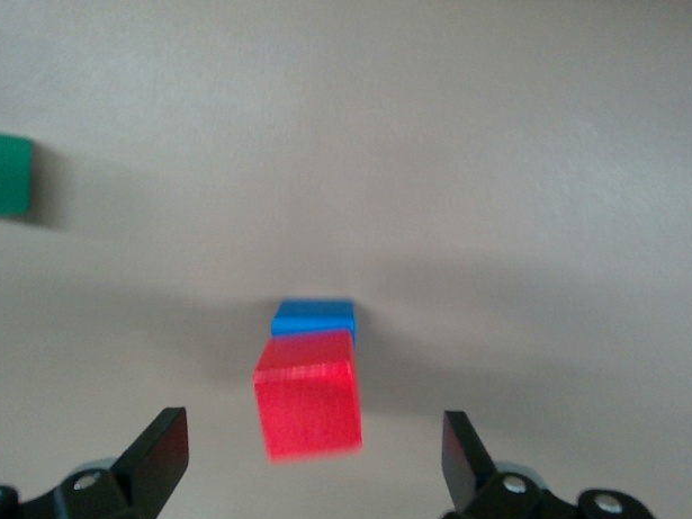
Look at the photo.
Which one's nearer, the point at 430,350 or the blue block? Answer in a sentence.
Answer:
I'd say the blue block.
